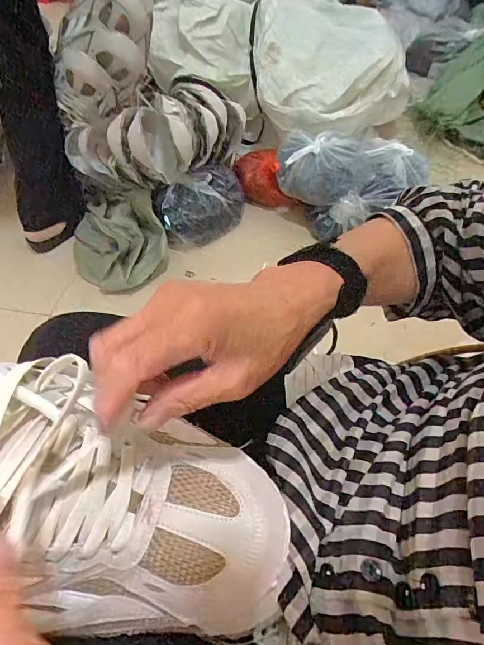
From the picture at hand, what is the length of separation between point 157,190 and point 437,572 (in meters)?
0.961

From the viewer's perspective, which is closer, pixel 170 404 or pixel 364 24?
pixel 170 404

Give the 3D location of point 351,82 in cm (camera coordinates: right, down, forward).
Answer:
(27.9, -61.2, 100.2)

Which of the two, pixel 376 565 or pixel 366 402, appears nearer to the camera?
pixel 376 565

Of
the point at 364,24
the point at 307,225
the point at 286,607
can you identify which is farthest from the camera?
the point at 307,225

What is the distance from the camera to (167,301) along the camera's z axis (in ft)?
0.690

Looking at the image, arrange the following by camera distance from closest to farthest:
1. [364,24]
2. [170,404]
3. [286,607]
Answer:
[170,404] < [286,607] < [364,24]

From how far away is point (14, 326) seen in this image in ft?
3.045

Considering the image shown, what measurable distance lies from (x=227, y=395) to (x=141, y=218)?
962 millimetres

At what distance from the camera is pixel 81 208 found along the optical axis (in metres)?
1.070

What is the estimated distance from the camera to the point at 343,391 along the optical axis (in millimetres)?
355

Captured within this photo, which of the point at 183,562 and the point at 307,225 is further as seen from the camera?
the point at 307,225

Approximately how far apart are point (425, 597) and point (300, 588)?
83 millimetres

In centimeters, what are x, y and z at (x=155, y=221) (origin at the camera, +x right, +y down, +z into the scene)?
(-21.3, -25.1, 100.5)

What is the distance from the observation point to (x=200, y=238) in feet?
3.443

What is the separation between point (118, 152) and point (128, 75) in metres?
0.169

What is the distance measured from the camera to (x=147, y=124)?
0.908 m

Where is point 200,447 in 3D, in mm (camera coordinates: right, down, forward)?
(-28, 84, 283)

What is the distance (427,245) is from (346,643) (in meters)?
0.264

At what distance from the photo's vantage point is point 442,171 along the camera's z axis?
1095 mm

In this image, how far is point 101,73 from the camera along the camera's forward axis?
2.704ft

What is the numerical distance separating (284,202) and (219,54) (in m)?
0.443

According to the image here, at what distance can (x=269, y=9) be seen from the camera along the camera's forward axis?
1.079m
